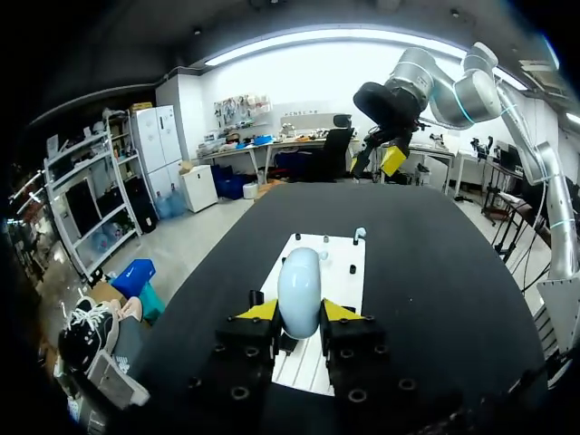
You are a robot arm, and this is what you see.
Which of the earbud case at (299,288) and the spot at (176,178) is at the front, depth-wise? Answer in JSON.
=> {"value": "earbud case at (299,288)"}
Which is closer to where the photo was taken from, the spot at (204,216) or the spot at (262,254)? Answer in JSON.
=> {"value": "spot at (262,254)"}
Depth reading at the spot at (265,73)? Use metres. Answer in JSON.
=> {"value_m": 2.40}
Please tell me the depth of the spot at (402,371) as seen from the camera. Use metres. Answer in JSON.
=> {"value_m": 0.16}
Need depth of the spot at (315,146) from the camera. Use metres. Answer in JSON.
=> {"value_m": 2.55}
